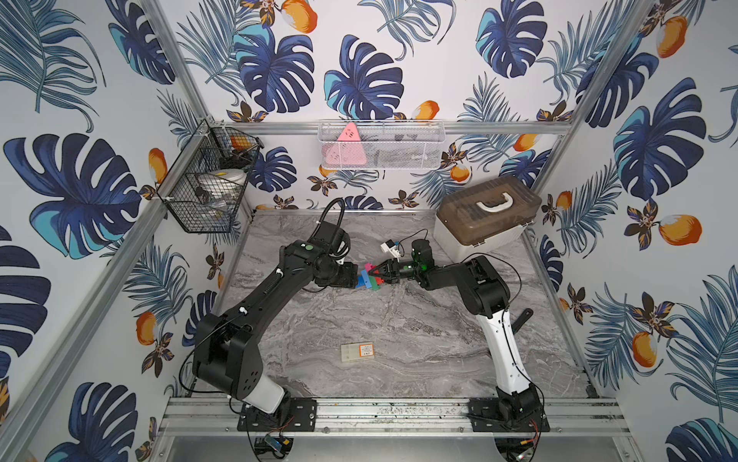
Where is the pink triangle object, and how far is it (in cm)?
(349, 149), 91.9 cm
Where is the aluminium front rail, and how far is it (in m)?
(183, 416), 0.778 m
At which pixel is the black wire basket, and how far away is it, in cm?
(203, 188), 84.3 cm
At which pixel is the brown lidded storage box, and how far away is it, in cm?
(503, 205), 96.7 cm
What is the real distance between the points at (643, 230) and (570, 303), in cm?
36.3
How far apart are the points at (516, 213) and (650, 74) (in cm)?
45.3
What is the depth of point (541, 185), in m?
1.120
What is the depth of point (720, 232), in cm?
58.2
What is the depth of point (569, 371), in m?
0.834
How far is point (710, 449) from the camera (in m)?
0.555
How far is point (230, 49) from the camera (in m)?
0.788
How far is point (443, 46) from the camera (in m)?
0.784
